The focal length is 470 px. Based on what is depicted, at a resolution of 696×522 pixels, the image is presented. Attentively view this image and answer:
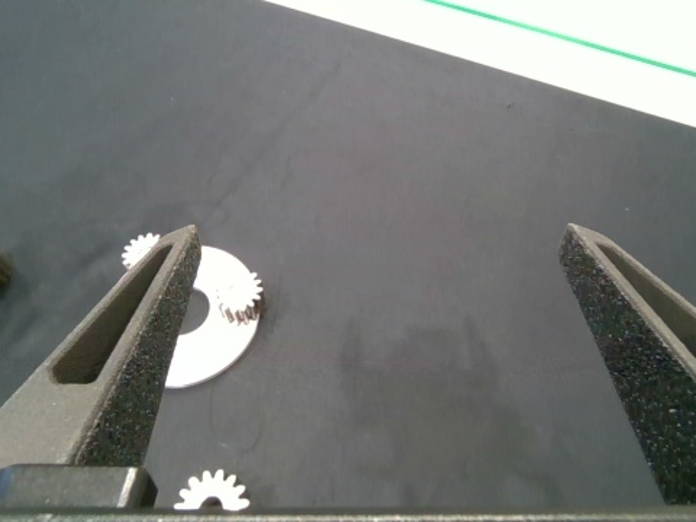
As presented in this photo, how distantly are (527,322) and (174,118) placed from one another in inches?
18.44

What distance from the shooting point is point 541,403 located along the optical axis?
398 mm

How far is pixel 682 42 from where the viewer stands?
0.72 metres

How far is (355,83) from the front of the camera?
0.63 metres

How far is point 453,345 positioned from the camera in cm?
42.4

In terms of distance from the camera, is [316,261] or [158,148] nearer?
[316,261]

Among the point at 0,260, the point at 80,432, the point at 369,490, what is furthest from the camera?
the point at 0,260

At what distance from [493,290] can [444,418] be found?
0.449 feet

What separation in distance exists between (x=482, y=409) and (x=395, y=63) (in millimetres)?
479

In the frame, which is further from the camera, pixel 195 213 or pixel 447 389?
pixel 195 213

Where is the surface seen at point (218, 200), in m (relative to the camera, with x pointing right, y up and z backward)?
(-0.141, 0.065, -0.507)

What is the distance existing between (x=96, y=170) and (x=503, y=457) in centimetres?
50.7

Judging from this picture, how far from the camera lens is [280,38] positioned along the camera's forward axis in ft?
2.23

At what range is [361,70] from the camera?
2.104 feet

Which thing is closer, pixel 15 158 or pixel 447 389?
pixel 447 389

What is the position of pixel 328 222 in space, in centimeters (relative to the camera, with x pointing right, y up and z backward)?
(-2.1, 4.0, -49.6)

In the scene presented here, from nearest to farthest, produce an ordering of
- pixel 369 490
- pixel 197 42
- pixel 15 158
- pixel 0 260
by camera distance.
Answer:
pixel 369 490 → pixel 0 260 → pixel 15 158 → pixel 197 42

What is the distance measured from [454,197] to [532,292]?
0.435ft

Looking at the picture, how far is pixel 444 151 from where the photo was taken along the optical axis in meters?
0.56

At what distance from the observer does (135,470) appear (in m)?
0.06

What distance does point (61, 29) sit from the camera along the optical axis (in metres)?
0.68

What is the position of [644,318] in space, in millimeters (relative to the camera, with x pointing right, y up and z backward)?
(58, -11, -92)

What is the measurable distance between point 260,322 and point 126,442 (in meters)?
0.35
